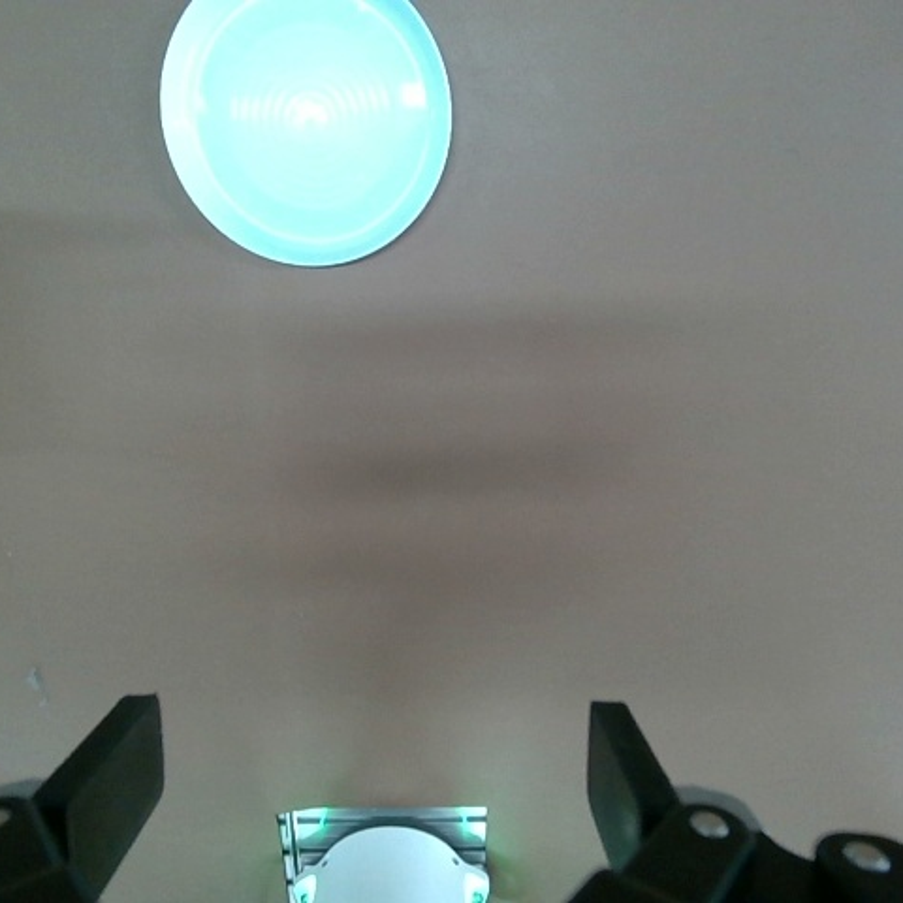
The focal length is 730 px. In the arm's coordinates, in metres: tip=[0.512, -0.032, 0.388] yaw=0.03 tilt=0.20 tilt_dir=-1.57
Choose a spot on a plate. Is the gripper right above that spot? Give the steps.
Plate: at (305, 108)
Where the gripper would land: (412, 368)
Gap right in the image ≈ -0.068 m
Gap up in the image ≈ 0.175 m
Image right, in the arm's axes = (cos(yaw), sin(yaw)) = (cos(0.03), sin(0.03)) = (1.000, 0.030)
Image up, in the arm's axes = (-sin(yaw), cos(yaw)) = (-0.030, 1.000)
Move = gap right * image right + gap up * image up = -0.068 * (1.000, 0.030) + 0.175 * (-0.030, 1.000) = (-0.073, 0.173) m
Goal = tip + move = (0.512, -0.032) + (-0.073, 0.173) = (0.439, 0.141) m
Length of the move = sqrt((-0.073)^2 + 0.173^2) = 0.188 m
Lined up (within 0.02 m)? 0.188 >= 0.02, so no
